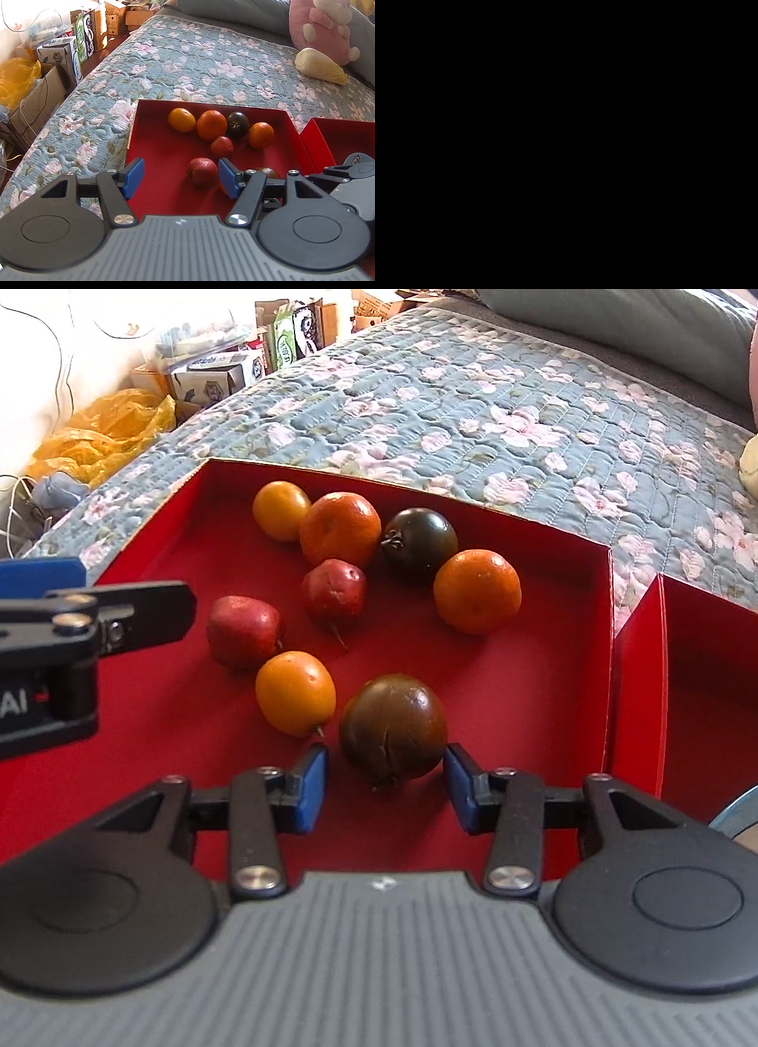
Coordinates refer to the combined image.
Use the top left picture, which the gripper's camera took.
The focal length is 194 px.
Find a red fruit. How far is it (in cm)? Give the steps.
Location: (202, 174)
Edges: (199, 157), (205, 185)
Apparent size = √((205 − 199)² + (185 − 157)²) = 29 px
Real size ≈ 3.3 cm
Distance = focal length × real size ÷ apparent size = 194 × 3.3 ÷ 29 = 22.1 cm
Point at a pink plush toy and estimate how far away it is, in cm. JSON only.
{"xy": [321, 14], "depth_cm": 46.9}
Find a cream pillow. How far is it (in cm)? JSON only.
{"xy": [318, 65], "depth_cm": 42.9}
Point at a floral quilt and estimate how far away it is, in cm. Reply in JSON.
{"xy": [194, 57], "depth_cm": 42.9}
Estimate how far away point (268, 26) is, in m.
0.644
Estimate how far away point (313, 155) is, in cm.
22.2
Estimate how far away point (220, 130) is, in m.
0.255
